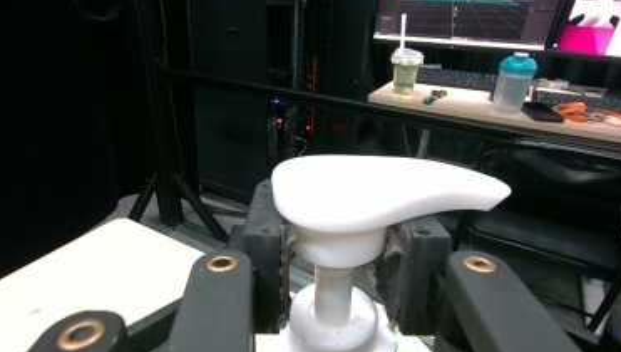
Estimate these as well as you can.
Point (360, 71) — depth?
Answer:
Point (360, 71) sits about 1.55 metres away.
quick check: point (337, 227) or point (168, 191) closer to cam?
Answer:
Should be point (337, 227).
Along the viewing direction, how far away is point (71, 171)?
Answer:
About 1.36 metres from the camera.
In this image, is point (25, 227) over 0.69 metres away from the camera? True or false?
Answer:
True.
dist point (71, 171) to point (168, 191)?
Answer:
Roughly 0.41 metres.
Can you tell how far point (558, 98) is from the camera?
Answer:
The depth is 1.12 metres.
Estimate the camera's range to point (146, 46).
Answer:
Approximately 1.34 metres.
